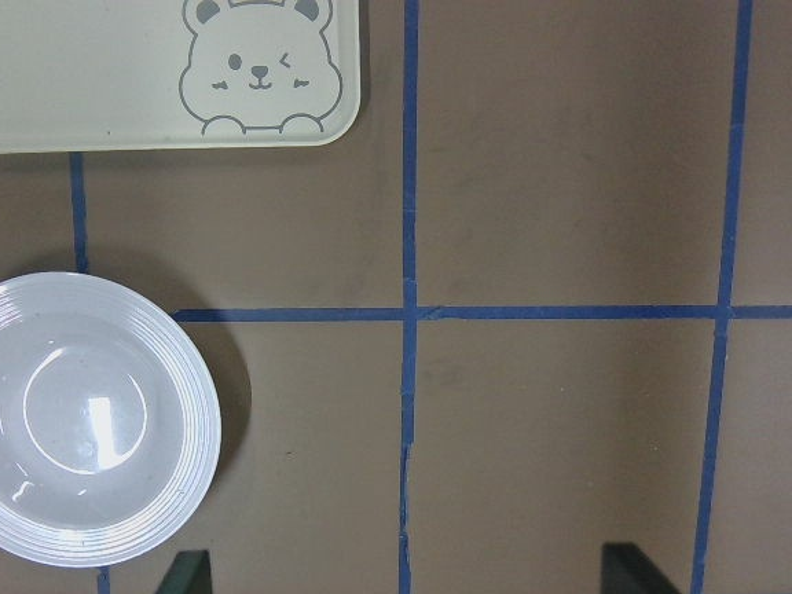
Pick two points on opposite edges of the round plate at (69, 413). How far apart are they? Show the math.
Actual size ≈ 22.3 cm
Edges: (68, 274), (68, 565)
Apparent size = 565 − 274 = 291 px
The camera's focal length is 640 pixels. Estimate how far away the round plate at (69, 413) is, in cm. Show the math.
Depth = focal length × actual size / apparent size = 640 × 22.3 / 291 = 49.0 cm
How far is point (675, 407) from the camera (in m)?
0.492
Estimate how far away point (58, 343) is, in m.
0.473
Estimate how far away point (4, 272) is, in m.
0.477
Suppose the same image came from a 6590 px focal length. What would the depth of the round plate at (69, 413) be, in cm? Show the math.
Depth = focal length × actual size / apparent size = 6590 × 22.3 / 291 = 505.0 cm
